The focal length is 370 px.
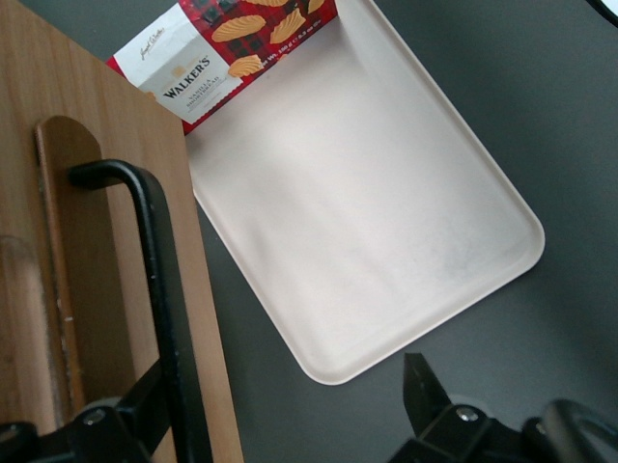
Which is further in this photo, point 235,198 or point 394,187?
point 235,198

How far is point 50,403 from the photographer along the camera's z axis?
11.7 centimetres

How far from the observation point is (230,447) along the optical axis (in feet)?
0.673

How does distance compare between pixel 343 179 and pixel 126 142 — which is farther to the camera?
pixel 343 179

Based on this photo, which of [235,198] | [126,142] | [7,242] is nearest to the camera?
[7,242]

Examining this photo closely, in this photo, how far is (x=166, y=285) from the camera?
12.7 cm

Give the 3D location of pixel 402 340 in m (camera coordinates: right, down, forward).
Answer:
(0.088, 0.109, 0.370)

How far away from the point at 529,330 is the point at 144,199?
360mm

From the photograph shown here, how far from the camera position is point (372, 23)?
38.4 cm

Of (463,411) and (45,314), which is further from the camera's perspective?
(45,314)

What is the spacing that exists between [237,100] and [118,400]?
0.356 m

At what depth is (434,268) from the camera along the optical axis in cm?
36.8

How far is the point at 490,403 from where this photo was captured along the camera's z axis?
35.7cm

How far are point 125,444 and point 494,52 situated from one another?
1.382 feet

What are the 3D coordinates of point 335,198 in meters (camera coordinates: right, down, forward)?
(0.023, -0.035, 0.388)

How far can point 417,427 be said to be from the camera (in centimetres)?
11.7

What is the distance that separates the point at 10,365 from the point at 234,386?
321 millimetres

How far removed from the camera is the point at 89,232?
14.6 cm

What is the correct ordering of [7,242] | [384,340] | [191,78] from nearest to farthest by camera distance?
[7,242] < [191,78] < [384,340]

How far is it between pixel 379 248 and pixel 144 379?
0.947 ft

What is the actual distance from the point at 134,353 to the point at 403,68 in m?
0.353

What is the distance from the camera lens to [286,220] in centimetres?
39.7

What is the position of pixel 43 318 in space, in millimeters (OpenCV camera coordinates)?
(-89, 29, 122)
